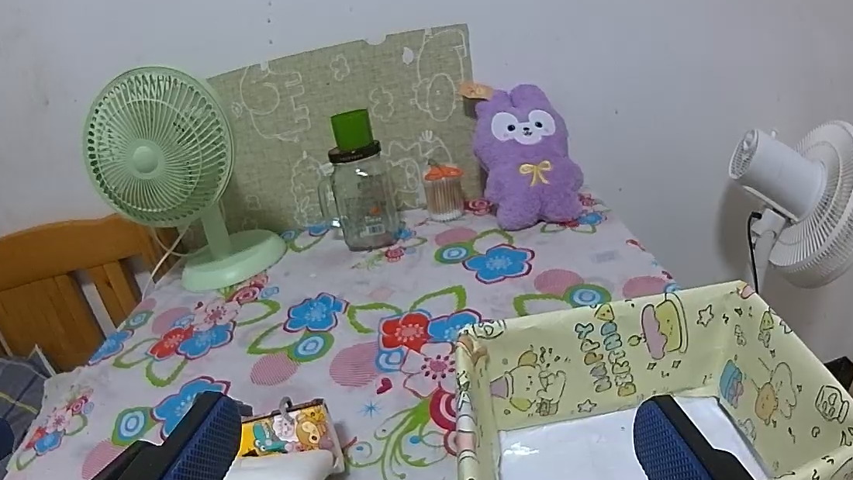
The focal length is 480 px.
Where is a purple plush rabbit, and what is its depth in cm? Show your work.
Pixel: (519, 145)
Edge pixels: (485, 168), (567, 146)
Apparent size = sqrt((567 - 485)^2 + (168 - 146)^2) = 85 px
Actual size: about 11.9 cm
Depth = focal length * actual size / apparent size = 480 * 11.9 / 85 = 67.2 cm
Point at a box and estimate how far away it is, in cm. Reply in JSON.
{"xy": [718, 341], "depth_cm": 27.9}
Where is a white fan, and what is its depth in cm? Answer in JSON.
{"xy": [821, 191], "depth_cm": 55.9}
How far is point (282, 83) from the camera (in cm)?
68.5
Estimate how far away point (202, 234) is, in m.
0.79
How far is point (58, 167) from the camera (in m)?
0.70
